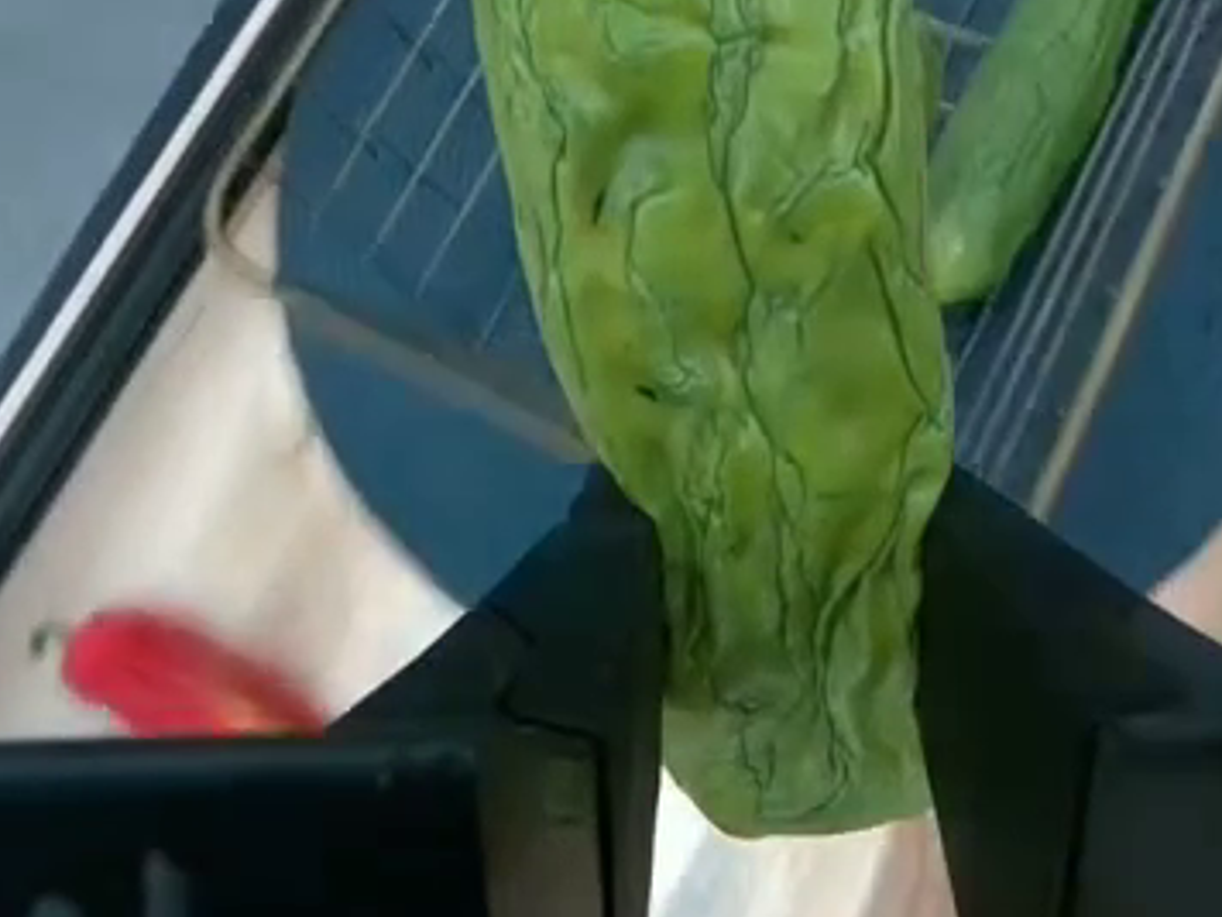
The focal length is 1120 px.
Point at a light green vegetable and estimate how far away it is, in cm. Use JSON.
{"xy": [701, 49], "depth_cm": 8.3}
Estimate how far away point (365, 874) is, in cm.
3.7
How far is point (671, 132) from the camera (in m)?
0.08
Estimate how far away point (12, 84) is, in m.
1.57
